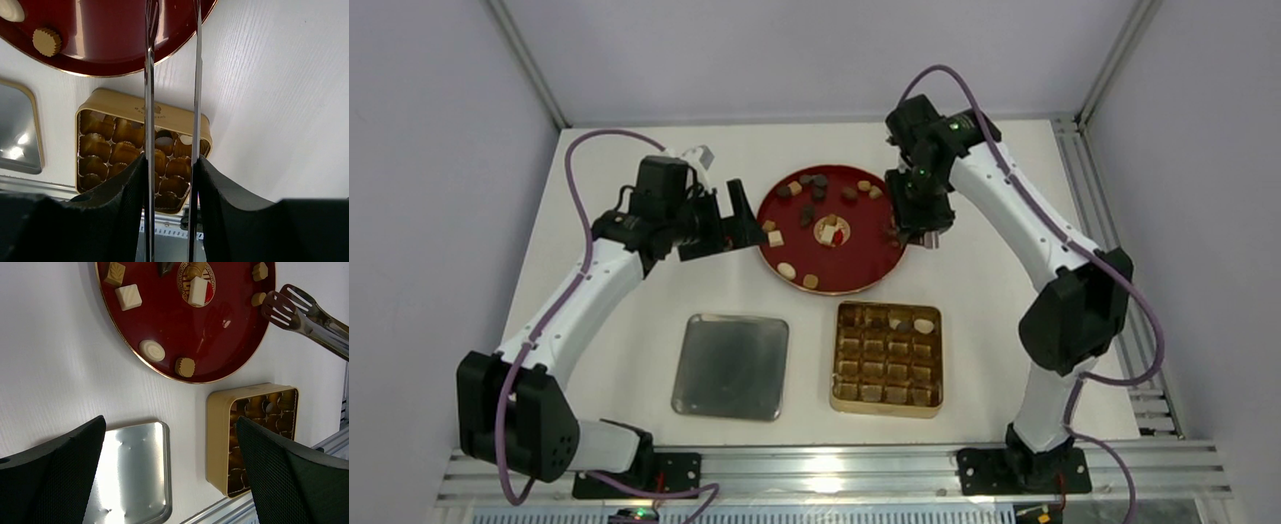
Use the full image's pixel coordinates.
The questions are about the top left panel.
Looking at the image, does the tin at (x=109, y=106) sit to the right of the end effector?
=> Nope.
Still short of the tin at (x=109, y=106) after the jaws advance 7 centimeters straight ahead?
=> Yep.
